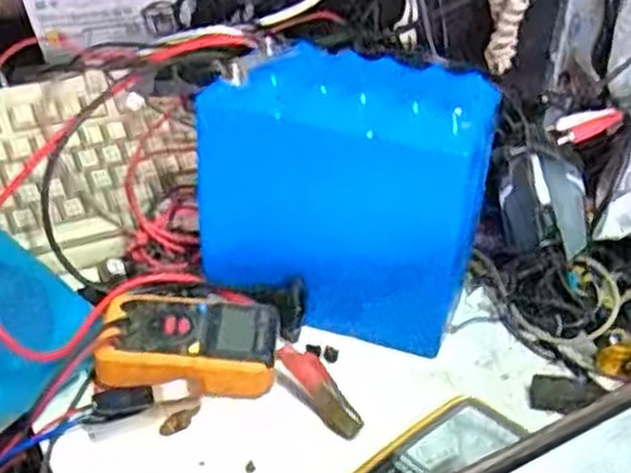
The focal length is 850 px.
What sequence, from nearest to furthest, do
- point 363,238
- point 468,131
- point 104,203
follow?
point 468,131 → point 363,238 → point 104,203

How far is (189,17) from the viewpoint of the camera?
73.8cm

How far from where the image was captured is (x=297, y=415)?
1.752 feet

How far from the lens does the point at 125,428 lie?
1.713 ft

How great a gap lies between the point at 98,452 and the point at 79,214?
217mm

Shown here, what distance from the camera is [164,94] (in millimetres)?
681

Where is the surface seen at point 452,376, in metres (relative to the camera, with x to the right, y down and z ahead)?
(0.092, 0.094, 0.572)

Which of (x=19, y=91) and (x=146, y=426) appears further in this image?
(x=19, y=91)

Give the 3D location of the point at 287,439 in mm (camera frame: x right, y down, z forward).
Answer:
(-17, 125, 521)

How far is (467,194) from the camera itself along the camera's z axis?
524 millimetres

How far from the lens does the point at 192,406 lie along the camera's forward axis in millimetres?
536

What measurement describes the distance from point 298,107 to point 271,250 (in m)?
0.11

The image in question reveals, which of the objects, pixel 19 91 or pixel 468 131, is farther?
pixel 19 91

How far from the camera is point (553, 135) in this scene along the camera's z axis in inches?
24.52

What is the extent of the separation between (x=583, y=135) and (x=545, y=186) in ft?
0.16

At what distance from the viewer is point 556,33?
2.183 feet

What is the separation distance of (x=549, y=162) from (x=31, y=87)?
1.327 ft

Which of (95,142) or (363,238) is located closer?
(363,238)

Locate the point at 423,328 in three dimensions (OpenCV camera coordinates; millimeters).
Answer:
(75, 64, 587)

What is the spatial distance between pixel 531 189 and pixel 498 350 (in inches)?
4.71

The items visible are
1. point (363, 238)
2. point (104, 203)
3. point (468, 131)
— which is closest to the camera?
point (468, 131)

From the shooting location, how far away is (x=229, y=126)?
54.9 centimetres

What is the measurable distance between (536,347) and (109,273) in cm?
31.4
